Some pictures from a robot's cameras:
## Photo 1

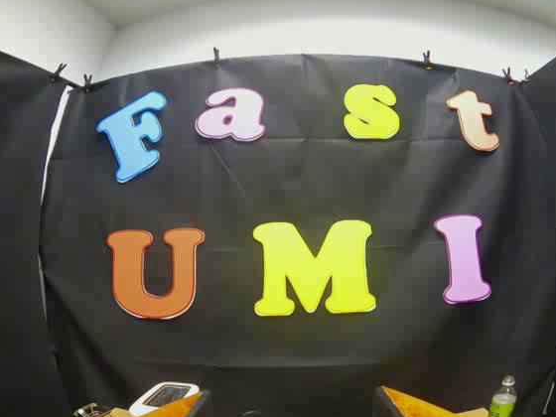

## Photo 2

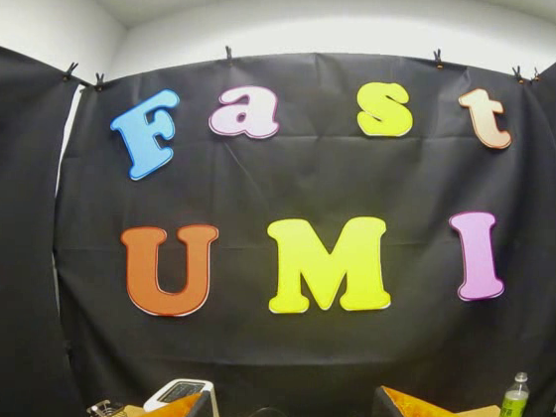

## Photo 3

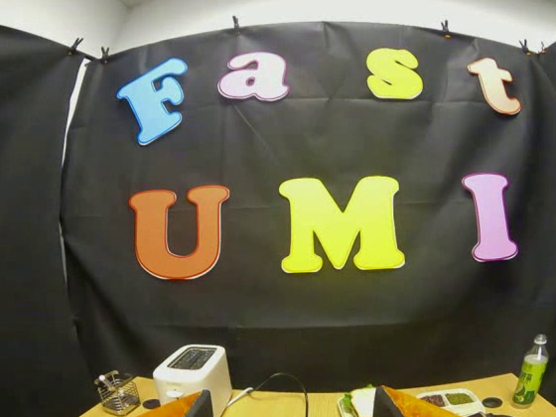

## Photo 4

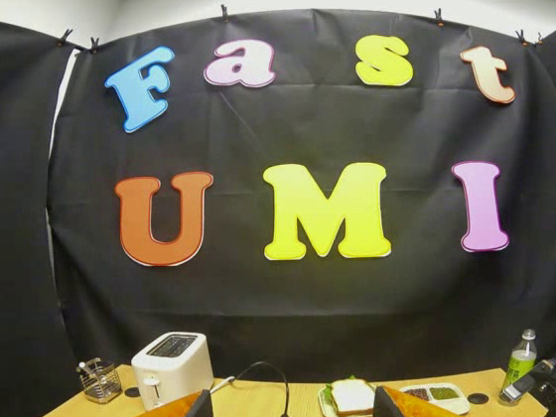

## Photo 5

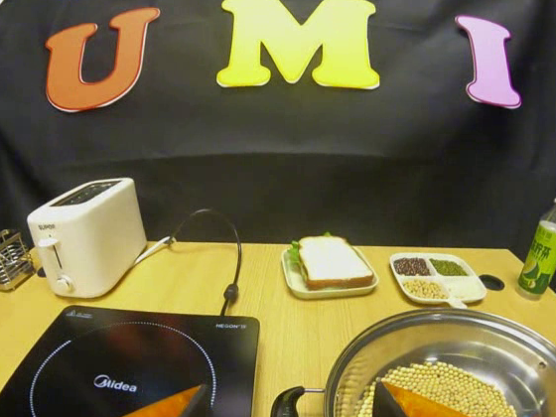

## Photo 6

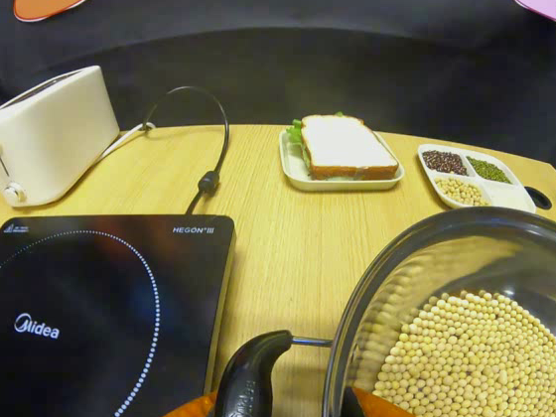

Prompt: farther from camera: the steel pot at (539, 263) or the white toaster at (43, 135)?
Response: The white toaster.

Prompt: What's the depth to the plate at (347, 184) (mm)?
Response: ~335mm.

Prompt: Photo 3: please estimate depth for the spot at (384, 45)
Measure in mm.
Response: ~935mm.

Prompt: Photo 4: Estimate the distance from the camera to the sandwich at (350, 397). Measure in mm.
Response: ~534mm.

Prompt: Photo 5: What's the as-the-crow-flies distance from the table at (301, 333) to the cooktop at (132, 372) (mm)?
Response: ~211mm.

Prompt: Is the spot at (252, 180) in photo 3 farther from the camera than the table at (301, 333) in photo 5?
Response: Yes.

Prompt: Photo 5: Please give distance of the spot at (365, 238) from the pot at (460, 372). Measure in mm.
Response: ~460mm.

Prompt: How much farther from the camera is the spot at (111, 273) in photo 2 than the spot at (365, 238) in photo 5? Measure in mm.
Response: 161mm.

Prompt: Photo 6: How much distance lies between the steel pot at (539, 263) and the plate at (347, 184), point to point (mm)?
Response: ~213mm.

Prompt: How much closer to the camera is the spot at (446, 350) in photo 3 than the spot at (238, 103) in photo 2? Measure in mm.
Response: 296mm.

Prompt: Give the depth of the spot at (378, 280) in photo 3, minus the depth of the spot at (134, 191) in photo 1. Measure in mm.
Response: -134mm.

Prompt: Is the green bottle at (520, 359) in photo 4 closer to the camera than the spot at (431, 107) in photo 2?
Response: Yes.

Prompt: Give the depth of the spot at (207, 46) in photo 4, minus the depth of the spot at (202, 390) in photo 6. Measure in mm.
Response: 811mm.

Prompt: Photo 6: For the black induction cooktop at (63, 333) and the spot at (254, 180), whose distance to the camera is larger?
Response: The spot at (254, 180).

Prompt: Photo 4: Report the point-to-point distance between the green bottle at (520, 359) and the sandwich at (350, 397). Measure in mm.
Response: ~369mm.

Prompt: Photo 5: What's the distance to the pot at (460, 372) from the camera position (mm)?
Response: ~248mm.

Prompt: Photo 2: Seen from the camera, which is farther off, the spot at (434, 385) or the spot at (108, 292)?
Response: The spot at (108, 292).

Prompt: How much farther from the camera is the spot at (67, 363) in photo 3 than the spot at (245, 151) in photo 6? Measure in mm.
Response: 289mm.

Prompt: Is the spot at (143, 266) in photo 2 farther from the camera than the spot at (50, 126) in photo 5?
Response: Yes.

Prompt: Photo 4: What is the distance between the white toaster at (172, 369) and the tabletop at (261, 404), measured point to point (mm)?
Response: ~233mm.

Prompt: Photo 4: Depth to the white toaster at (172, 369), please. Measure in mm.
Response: ~504mm.

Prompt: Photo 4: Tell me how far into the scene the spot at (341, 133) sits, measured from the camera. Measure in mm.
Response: ~856mm.

